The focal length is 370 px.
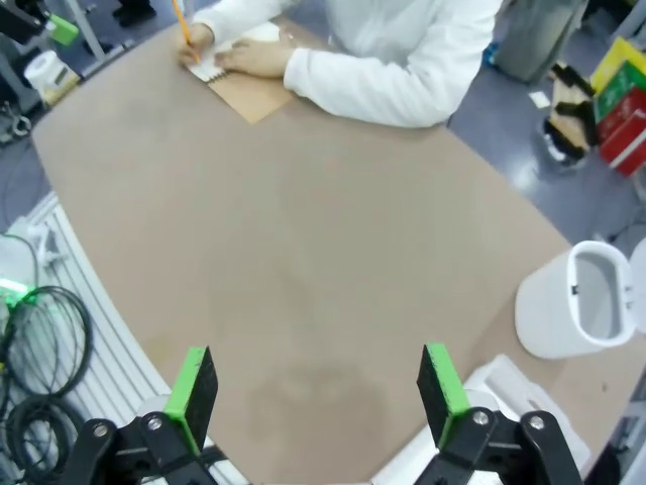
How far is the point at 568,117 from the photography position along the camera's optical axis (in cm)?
178.7

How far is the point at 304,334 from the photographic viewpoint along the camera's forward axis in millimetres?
468

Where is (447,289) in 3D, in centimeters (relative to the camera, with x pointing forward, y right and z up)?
(49.5, 17.5, -5.6)

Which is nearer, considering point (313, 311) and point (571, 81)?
point (313, 311)

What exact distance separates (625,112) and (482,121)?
91.5 centimetres

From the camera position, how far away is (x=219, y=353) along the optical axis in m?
0.456

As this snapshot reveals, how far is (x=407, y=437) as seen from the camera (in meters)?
0.423

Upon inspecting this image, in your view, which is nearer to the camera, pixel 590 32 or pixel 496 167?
pixel 496 167

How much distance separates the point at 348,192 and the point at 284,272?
15.4 cm

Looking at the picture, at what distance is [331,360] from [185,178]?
354mm

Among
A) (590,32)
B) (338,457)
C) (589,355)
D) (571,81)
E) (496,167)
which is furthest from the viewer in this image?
(590,32)

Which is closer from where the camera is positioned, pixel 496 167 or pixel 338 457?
pixel 338 457

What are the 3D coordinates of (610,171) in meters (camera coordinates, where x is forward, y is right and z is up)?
(1.690, 1.730, 0.472)

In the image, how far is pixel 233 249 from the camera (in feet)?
1.664

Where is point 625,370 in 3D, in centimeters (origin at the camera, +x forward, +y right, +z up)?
(44.7, 51.6, -20.6)

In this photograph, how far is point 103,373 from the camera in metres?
0.569

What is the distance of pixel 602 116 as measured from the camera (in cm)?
175.1

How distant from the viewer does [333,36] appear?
0.716 metres

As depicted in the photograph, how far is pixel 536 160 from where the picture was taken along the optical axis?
1678mm

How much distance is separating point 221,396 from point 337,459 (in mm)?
169

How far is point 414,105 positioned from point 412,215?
180 mm

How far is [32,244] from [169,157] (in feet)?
1.373

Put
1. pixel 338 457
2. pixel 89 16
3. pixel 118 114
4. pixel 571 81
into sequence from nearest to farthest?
pixel 338 457 → pixel 118 114 → pixel 571 81 → pixel 89 16
